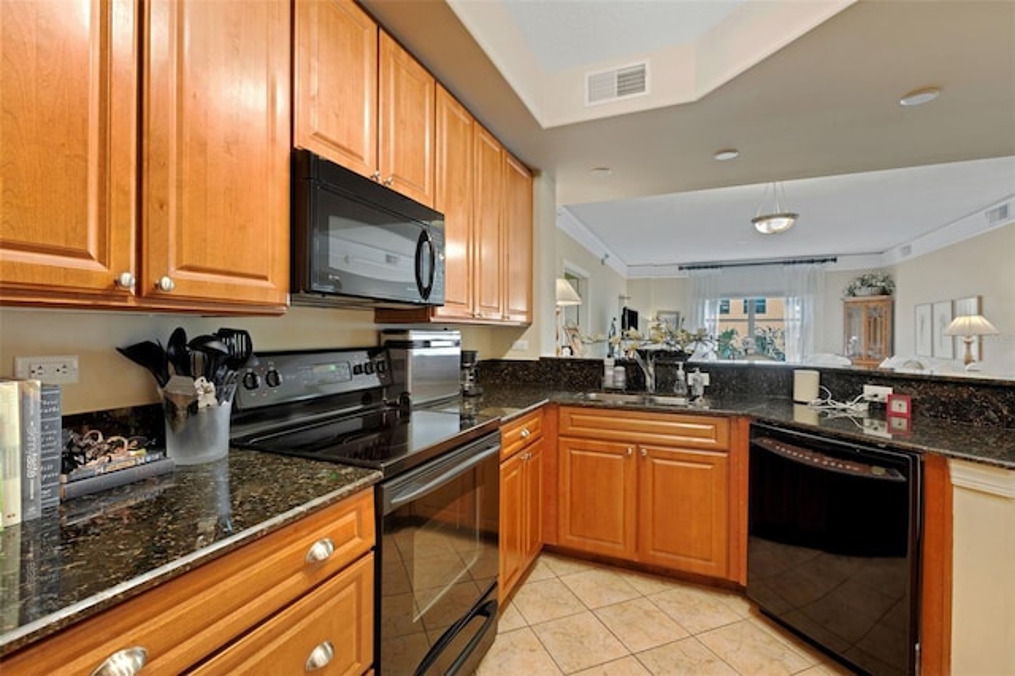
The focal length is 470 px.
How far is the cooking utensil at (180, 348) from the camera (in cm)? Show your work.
Endpoints: (176, 327), (184, 376)
Real span ≈ 13.5 cm
Span in the image = √((184 − 176)² + (376 − 327)²) = 50 px
Distance = focal length × real span / span in the image = 470 × 13.5 / 50 = 126.9 cm
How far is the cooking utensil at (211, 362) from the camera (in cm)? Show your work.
Endpoints: (215, 335), (215, 384)
Real span ≈ 13.6 cm
Span in the image = 384 − 335 = 49 px
Distance = focal length × real span / span in the image = 470 × 13.6 / 49 = 130.4 cm
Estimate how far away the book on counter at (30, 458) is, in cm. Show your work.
Endpoints: (30, 379), (31, 519)
Real span ≈ 26.6 cm
Span in the image = √((31 − 30)² + (519 − 379)²) = 140 px
Distance = focal length × real span / span in the image = 470 × 26.6 / 140 = 89.3 cm
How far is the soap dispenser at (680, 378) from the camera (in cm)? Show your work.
Endpoints: (678, 361), (682, 396)
Real span ≈ 20.6 cm
Span in the image = √((682 − 678)² + (396 − 361)²) = 35 px
Distance = focal length × real span / span in the image = 470 × 20.6 / 35 = 276.6 cm
